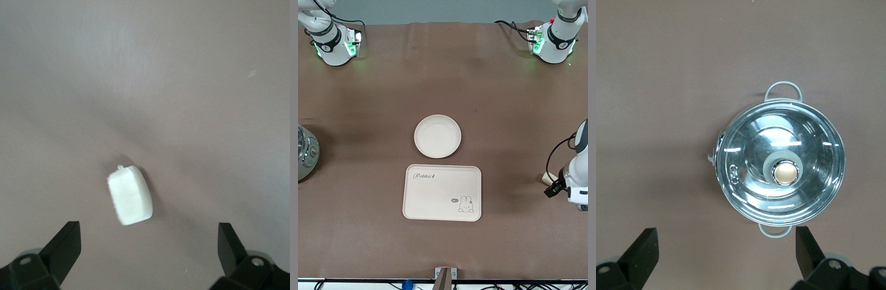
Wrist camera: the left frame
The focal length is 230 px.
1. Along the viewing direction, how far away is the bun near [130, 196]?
around 26.2cm
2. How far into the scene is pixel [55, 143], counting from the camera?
around 31.1cm
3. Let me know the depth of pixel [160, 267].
around 31.3cm
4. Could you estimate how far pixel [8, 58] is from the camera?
around 30.4cm
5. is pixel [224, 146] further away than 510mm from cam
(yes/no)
no
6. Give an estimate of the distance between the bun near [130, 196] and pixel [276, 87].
around 20.7cm
